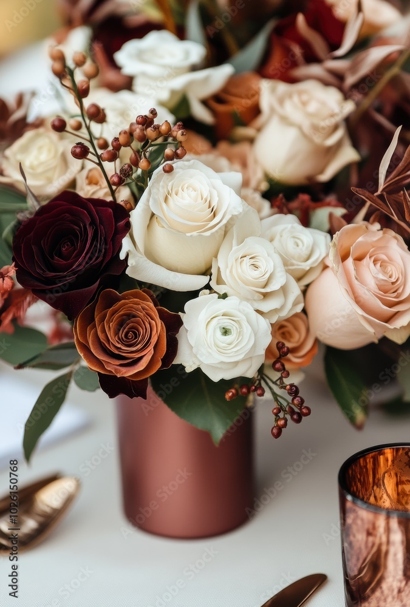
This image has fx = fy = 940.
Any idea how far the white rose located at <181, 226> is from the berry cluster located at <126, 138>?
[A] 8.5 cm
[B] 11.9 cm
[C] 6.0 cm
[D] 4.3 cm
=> [C]
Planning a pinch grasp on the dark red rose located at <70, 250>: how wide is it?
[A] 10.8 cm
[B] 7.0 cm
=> [B]
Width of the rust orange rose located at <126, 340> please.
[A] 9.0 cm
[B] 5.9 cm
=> [B]
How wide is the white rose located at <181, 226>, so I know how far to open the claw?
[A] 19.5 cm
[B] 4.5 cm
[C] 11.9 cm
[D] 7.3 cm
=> [D]
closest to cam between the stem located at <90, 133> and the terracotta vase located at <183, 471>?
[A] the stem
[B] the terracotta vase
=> [A]
